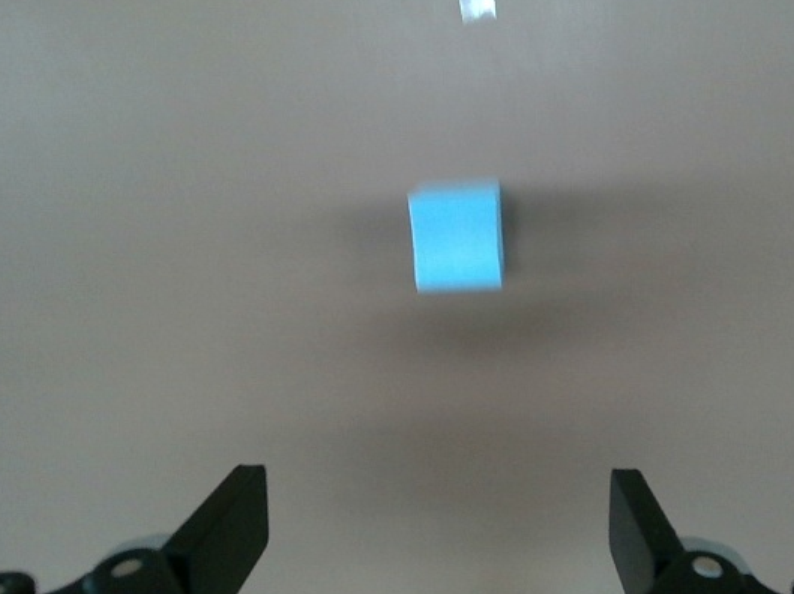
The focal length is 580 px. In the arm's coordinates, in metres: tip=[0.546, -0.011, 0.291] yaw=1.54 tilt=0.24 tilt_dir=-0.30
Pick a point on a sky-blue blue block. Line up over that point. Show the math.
Sky-blue blue block: at (454, 216)
Where the gripper would land: (483, 243)
Gap right in the picture: about -0.020 m
Gap up in the picture: about 0.017 m
Picture right, in the arm's axes = (cos(yaw), sin(yaw)) = (cos(1.54), sin(1.54)) = (0.031, 1.000)
Picture up, in the arm's axes = (-sin(yaw), cos(yaw)) = (-1.000, 0.031)
Move = gap right * picture right + gap up * picture up = -0.020 * (0.031, 1.000) + 0.017 * (-1.000, 0.031) = (-0.018, -0.019) m
New position = tip + move = (0.546, -0.011) + (-0.018, -0.019) = (0.528, -0.030) m
Length of the move = sqrt((-0.018)^2 + (-0.019)^2) = 0.026 m
Lined up already (within 0.02 m)? 0.026 >= 0.02, so no
